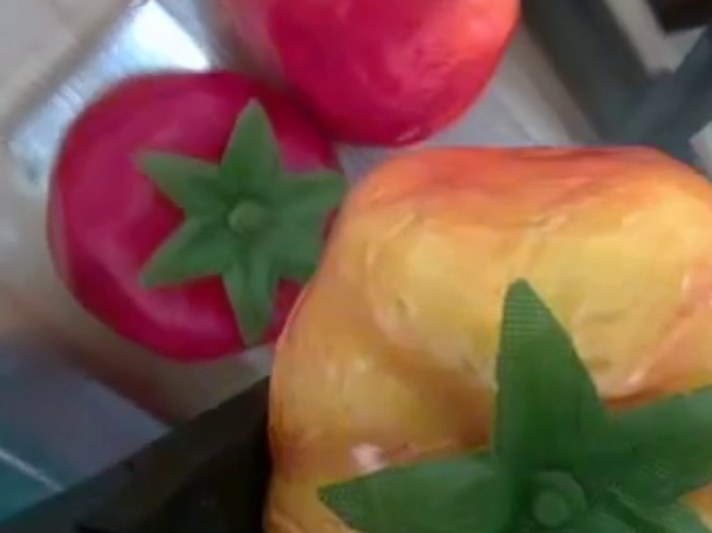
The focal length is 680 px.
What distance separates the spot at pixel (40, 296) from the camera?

20.2 cm

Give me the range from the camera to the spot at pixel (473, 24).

14.7 cm

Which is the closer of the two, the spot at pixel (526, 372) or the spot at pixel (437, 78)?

The spot at pixel (526, 372)

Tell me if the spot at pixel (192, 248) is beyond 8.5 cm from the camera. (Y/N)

Y

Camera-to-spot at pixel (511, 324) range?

7.1 cm

